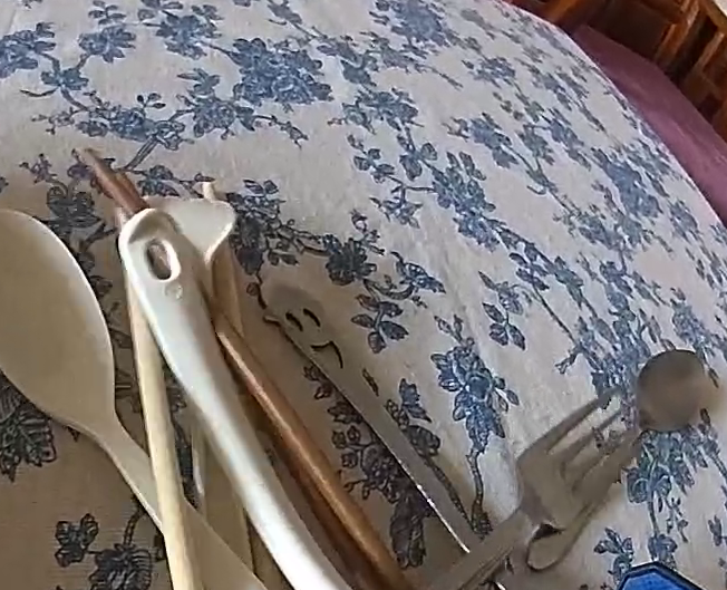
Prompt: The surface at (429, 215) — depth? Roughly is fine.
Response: about 27 cm

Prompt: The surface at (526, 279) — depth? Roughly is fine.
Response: about 27 cm

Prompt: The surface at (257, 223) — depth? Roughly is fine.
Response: about 22 cm

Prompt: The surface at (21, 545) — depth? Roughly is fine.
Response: about 12 cm

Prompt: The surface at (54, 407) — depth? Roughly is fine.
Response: about 14 cm

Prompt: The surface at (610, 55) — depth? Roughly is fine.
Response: about 110 cm

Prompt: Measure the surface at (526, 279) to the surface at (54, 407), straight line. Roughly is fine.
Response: about 19 cm

